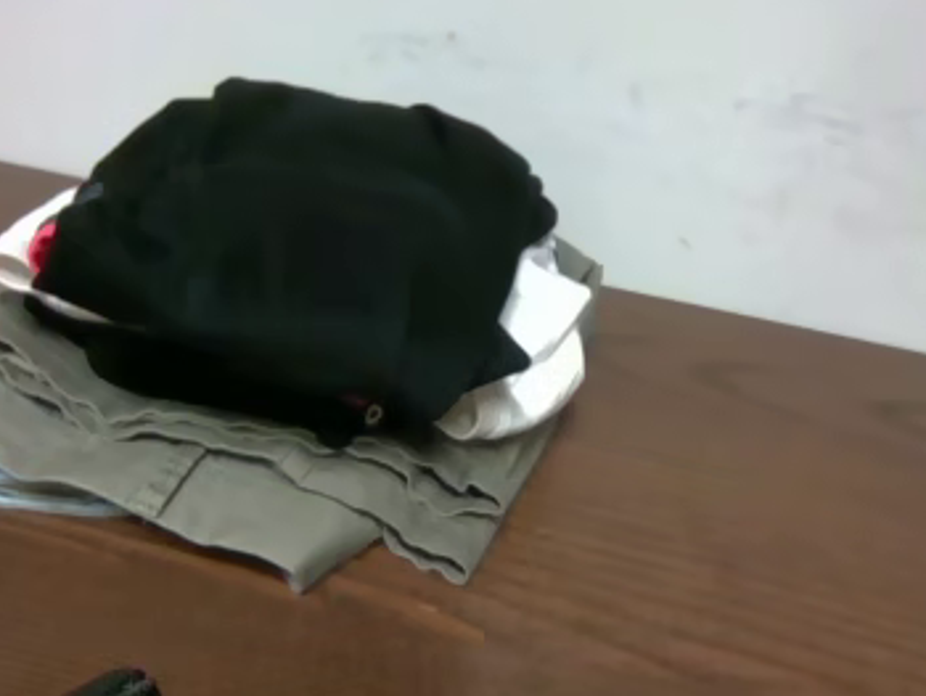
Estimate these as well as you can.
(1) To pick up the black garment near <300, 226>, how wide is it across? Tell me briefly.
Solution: Maybe 179 mm.
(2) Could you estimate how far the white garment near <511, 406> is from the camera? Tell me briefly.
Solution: About 376 mm.
